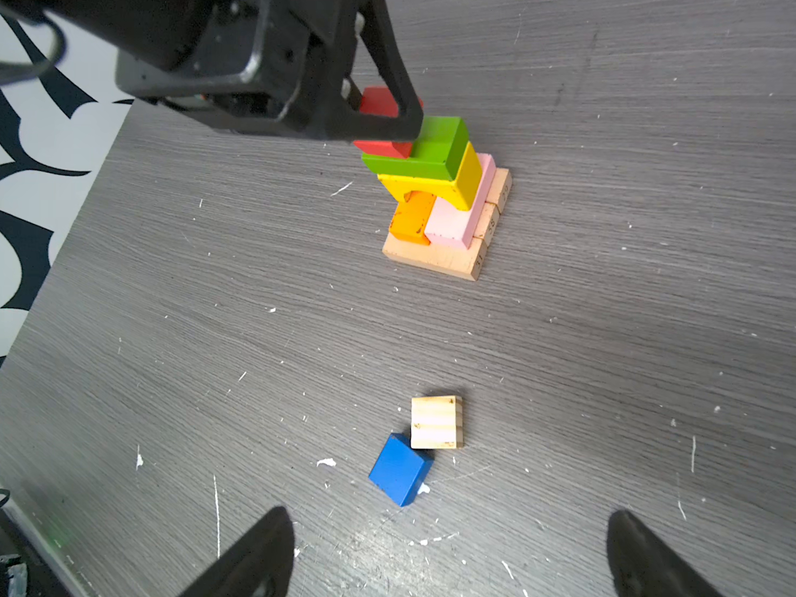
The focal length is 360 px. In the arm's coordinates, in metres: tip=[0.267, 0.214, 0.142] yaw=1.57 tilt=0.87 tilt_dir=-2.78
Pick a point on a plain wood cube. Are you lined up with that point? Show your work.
Plain wood cube: at (437, 432)
Spot straight below the gripper: (534, 485)
Offset right in the image ≈ -0.053 m
Offset up in the image ≈ 0.028 m
Image right, in the arm's axes = (cos(yaw), sin(yaw)) = (cos(1.57), sin(1.57)) = (0.001, 1.000)
Image up, in the arm's axes = (-sin(yaw), cos(yaw)) = (-1.000, 0.001)
Move = offset right × image right + offset up × image up = -0.053 × (0.001, 1.000) + 0.028 × (-1.000, 0.001) = (-0.028, -0.053) m
Target = tip + move = (0.267, 0.214) + (-0.028, -0.053) = (0.239, 0.161) m
Distance to move = √((-0.028)² + (-0.053)²) = 0.060 m
Lined up (within 0.02 m)? 0.060 ≥ 0.02, so no
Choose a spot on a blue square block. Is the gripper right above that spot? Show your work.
Blue square block: at (401, 466)
Spot straight below the gripper: (534, 485)
Offset right in the image ≈ -0.077 m
Offset up in the image ≈ 0.010 m
Image right, in the arm's axes = (cos(yaw), sin(yaw)) = (cos(1.57), sin(1.57)) = (0.001, 1.000)
Image up, in the arm's axes = (-sin(yaw), cos(yaw)) = (-1.000, 0.001)
Move = offset right × image right + offset up × image up = -0.077 × (0.001, 1.000) + 0.010 × (-1.000, 0.001) = (-0.010, -0.077) m
Target = tip + move = (0.267, 0.214) + (-0.010, -0.077) = (0.257, 0.137) m
Distance to move = √((-0.010)² + (-0.077)²) = 0.078 m
Lined up (within 0.02 m)? 0.078 ≥ 0.02, so no
